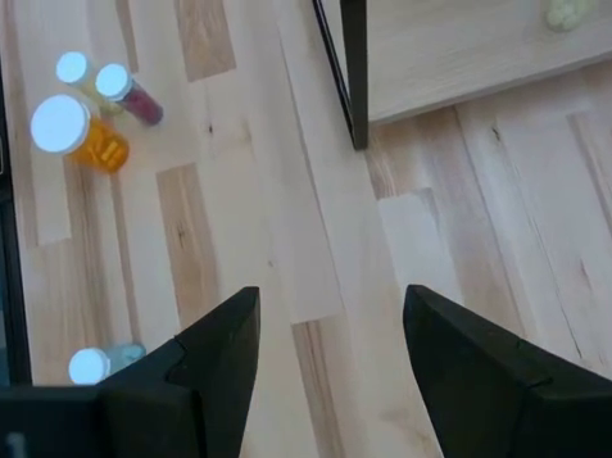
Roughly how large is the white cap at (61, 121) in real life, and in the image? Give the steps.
Actual size ≈ 4.5 cm
Opposite edges: (46, 152), (73, 98)
Apparent size = √((73 - 46)² + (152 - 98)²) = 60 px
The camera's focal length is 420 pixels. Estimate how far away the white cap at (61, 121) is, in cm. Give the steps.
Distance = focal length · actual size / apparent size = 420 · 4.5 / 60 = 31.5 cm
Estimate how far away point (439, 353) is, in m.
0.08
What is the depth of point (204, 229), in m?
0.35
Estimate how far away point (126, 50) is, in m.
0.39
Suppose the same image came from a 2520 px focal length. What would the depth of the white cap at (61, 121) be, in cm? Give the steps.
Distance = focal length · actual size / apparent size = 2520 · 4.5 / 60 = 189.0 cm
